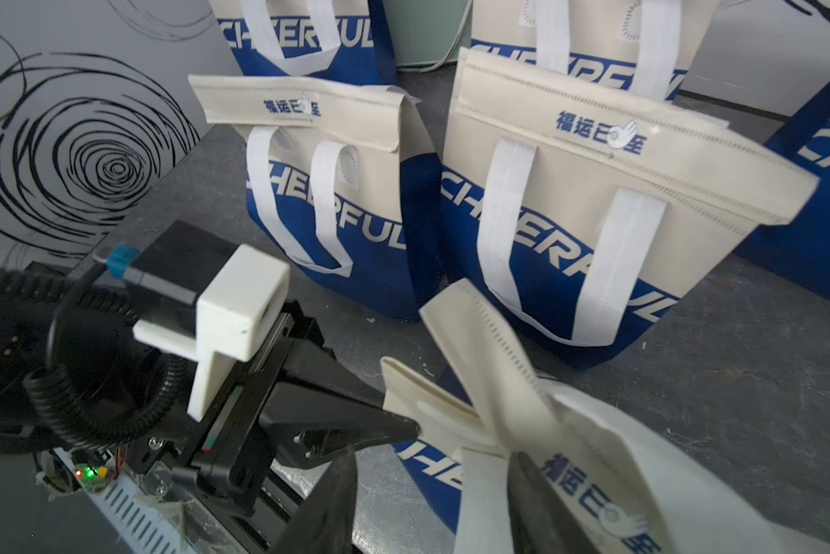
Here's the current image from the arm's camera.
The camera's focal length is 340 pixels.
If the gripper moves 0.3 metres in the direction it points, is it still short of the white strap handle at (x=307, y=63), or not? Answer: yes
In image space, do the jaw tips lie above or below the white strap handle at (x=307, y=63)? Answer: below
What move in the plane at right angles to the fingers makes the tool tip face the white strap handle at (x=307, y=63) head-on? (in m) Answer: left by 0.141 metres and up by 0.113 metres
